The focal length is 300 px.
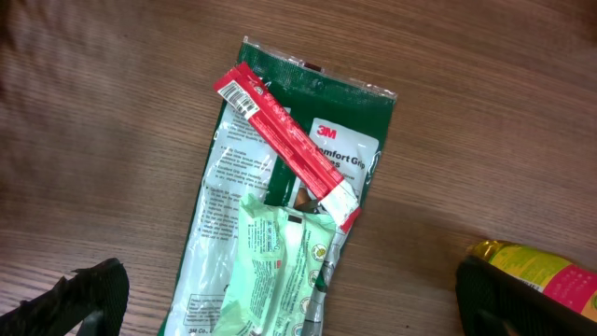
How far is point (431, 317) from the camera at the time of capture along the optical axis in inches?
10.79

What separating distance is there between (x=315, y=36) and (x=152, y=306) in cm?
26.4

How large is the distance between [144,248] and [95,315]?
0.611ft

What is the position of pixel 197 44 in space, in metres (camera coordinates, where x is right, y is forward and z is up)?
(-0.086, 0.252, 0.104)

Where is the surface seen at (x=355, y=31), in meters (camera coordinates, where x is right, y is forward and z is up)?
(0.050, 0.270, 0.123)

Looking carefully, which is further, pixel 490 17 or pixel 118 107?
pixel 490 17

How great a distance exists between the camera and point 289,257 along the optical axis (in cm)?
21.8

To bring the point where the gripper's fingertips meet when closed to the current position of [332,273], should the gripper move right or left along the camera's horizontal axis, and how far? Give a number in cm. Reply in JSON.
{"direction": "right", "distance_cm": 2.7}

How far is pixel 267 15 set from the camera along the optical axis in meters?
0.26

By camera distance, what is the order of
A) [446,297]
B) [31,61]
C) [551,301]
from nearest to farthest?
[551,301] → [31,61] → [446,297]

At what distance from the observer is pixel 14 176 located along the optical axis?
0.759ft

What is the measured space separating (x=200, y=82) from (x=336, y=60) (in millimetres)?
119

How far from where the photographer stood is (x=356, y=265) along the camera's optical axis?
0.27 metres

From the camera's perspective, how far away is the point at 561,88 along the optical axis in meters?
0.30

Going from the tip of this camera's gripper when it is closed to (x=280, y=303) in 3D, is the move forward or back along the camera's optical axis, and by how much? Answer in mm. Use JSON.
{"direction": "forward", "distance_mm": 119}

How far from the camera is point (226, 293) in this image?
228 mm

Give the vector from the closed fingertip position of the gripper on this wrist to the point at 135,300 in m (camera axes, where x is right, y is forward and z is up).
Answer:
(-0.048, -0.005, -0.006)

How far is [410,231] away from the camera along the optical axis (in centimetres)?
27.3

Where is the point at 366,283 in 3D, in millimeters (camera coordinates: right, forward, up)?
(58, 267, -101)

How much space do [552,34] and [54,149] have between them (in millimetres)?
463

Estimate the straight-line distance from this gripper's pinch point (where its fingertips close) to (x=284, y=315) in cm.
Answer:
13.7

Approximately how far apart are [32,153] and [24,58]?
0.07 metres

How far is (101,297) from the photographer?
0.08 metres

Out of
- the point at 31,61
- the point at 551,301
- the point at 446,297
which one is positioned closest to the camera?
the point at 551,301

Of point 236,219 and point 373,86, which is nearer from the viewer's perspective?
point 236,219

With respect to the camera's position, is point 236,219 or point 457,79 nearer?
point 236,219

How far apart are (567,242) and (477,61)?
0.650 ft
